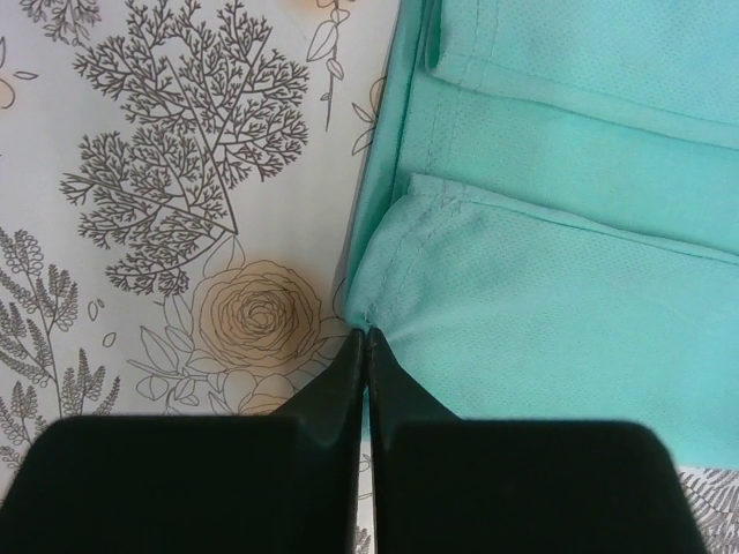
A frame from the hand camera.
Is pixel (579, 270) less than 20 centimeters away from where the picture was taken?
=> Yes
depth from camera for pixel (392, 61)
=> 12.7 centimeters
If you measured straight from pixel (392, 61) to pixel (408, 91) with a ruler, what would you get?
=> 0.9 centimeters
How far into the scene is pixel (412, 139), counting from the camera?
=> 13.4 centimeters
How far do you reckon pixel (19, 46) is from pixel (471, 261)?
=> 13.5 centimeters
